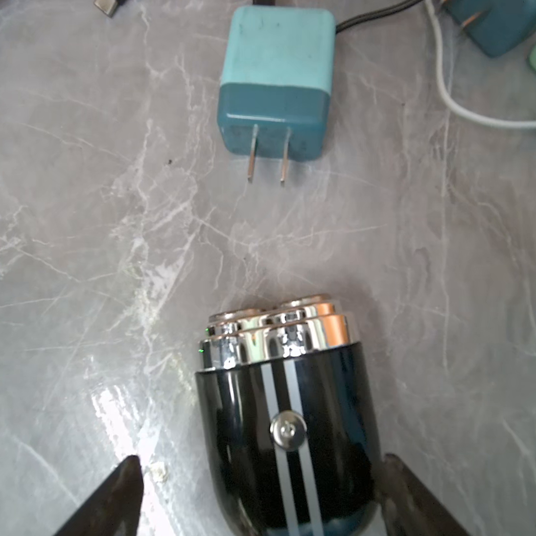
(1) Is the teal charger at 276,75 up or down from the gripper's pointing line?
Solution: Up
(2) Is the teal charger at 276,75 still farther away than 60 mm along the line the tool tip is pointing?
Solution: Yes
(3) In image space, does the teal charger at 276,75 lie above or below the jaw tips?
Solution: Above
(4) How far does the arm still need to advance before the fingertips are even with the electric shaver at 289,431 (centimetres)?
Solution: About 0.5 cm
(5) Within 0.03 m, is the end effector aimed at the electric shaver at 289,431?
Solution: Yes
